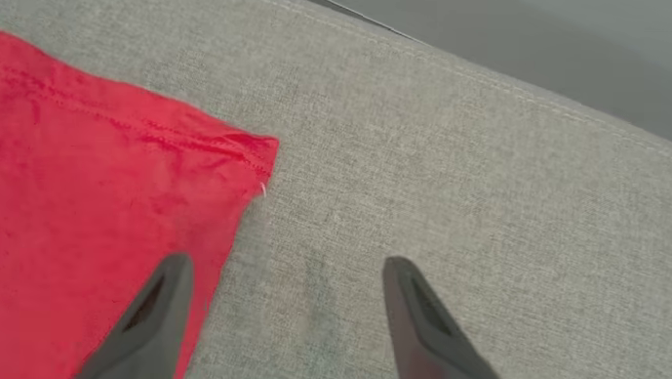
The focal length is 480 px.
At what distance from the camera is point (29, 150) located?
0.607ft

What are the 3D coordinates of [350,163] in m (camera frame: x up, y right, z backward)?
(0.011, 0.006, -0.217)

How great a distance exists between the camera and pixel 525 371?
0.212 metres

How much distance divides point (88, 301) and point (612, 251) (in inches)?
9.12

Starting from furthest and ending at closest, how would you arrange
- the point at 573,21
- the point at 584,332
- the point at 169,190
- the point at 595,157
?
the point at 573,21
the point at 595,157
the point at 584,332
the point at 169,190

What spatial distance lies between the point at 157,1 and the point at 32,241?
0.397ft

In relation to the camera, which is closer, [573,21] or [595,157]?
[595,157]

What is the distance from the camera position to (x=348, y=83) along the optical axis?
22.9cm

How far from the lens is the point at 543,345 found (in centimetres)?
21.7

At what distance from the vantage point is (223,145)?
203 millimetres

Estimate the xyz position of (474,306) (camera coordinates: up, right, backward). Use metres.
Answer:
(-0.050, 0.059, -0.214)

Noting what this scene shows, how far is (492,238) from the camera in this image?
224 mm

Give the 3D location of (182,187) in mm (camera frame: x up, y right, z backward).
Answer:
(1, -64, -196)

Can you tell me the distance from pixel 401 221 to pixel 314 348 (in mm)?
66

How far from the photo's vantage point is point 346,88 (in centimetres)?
22.8

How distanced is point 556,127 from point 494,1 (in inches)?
6.92

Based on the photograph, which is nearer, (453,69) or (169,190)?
(169,190)

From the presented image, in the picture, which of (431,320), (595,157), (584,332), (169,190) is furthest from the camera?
(595,157)

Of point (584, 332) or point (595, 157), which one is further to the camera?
point (595, 157)

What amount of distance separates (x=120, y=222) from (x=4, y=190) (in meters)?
0.049

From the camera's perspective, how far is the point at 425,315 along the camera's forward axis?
0.090m

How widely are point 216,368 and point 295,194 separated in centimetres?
7.9

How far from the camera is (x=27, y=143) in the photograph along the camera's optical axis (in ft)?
0.608
